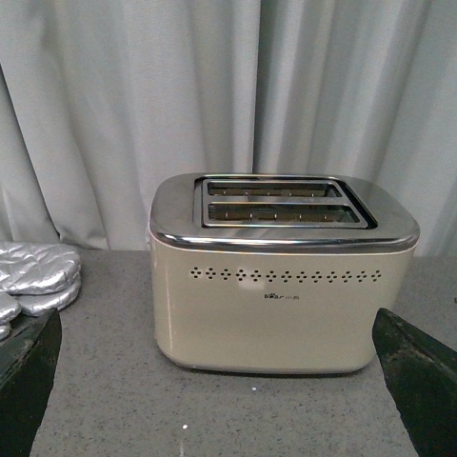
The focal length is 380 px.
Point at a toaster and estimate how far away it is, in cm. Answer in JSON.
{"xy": [283, 276], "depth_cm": 33.1}
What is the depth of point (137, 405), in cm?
38.5
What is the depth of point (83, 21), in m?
0.468
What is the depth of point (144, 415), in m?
0.374
